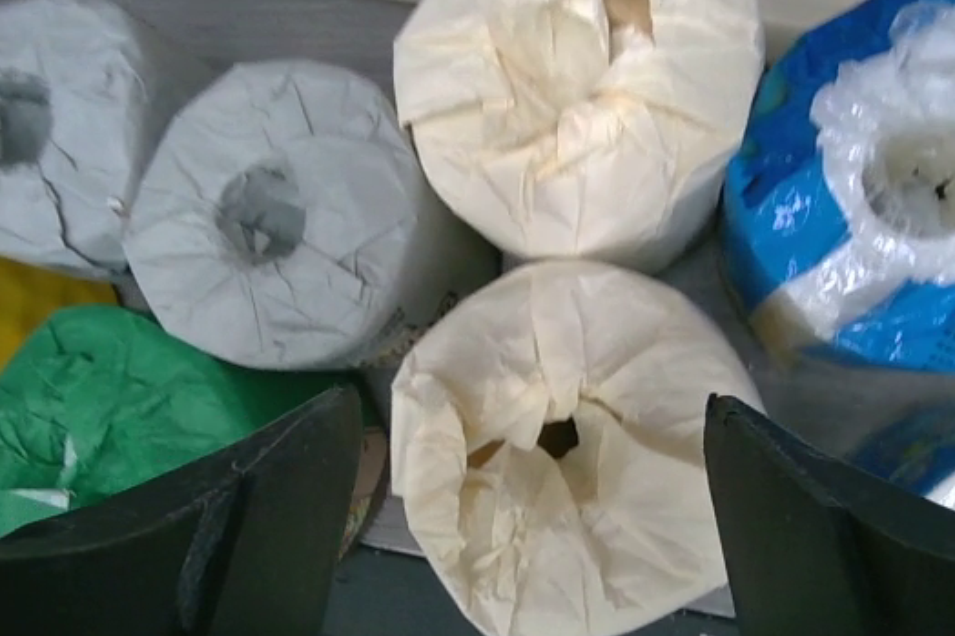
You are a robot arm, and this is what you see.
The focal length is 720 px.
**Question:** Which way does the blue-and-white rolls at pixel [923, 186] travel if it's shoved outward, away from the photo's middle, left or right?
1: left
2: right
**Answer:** 2

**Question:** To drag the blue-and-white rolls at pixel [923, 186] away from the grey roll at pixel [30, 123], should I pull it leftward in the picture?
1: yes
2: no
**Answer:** 2

